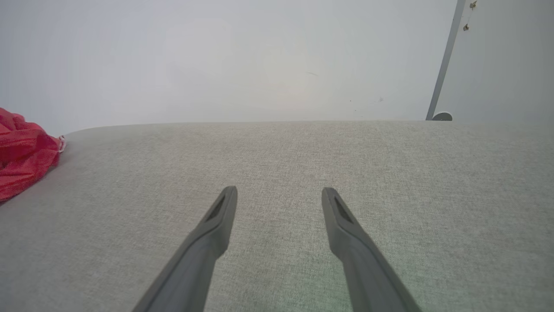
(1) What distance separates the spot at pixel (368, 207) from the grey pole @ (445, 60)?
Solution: Roughly 0.444 m in a straight line.
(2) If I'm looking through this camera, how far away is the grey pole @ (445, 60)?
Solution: It's 0.428 m away.
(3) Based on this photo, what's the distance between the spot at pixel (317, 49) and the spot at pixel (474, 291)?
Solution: That's roughly 0.443 m.
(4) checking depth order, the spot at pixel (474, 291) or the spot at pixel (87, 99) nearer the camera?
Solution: The closer one is the spot at pixel (474, 291).
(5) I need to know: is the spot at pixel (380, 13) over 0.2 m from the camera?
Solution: Yes.
